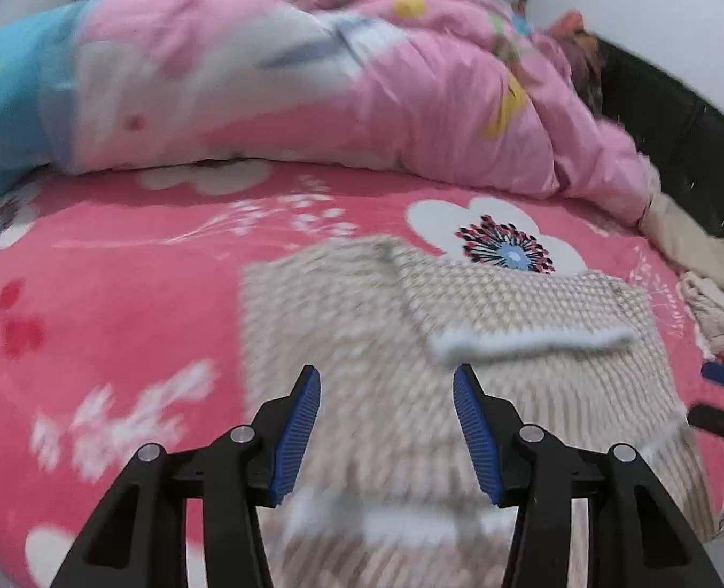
whether the spot at (503, 335) is farther from the viewer than the spot at (268, 559)
(Y/N)
Y
Which lies at a shorter distance from the camera: the spot at (513, 79) or the spot at (208, 71)?
The nearer to the camera, of the spot at (513, 79) and the spot at (208, 71), is the spot at (208, 71).
Between the spot at (154, 238) and the spot at (170, 320), which is at greater depth?
When the spot at (154, 238) and the spot at (170, 320) are compared by camera distance, the farther is the spot at (154, 238).
Camera distance of the spot at (174, 104)?
From the viewpoint of this photo, the spot at (174, 104) is 26.5 cm away.
